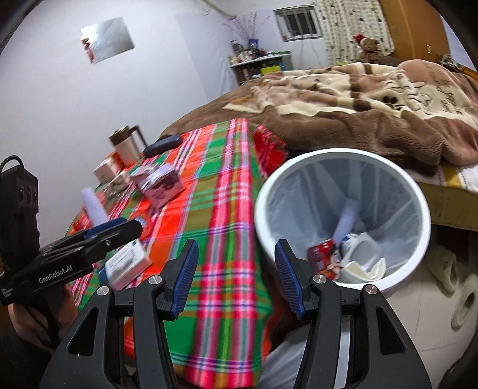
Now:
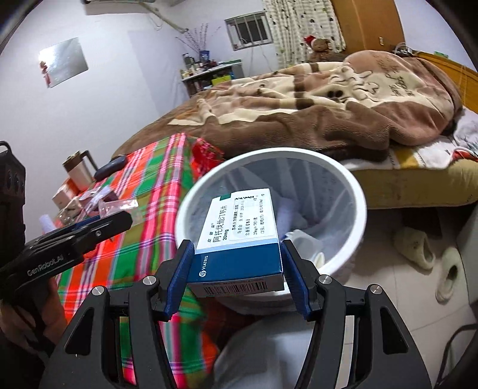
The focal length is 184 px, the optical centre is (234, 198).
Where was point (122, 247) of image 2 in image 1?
[185, 232]
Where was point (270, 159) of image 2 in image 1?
[343, 159]
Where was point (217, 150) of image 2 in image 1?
[279, 141]
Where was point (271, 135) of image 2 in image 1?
[334, 133]
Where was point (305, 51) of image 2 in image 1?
[354, 49]
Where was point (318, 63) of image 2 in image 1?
[371, 65]
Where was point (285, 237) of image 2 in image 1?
[346, 238]
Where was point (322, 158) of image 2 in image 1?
[391, 165]
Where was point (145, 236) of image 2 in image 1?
[214, 223]
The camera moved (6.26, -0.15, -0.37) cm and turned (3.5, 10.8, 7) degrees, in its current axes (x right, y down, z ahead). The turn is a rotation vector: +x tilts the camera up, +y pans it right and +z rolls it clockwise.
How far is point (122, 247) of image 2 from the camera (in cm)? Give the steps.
Match in image 1: (185, 232)
Lens distortion: too large to triangulate
Depth ≈ 23.7 cm
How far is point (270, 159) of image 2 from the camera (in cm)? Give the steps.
Match in image 1: (343, 159)
Lens distortion: too large to triangulate
Depth ≈ 30.6 cm
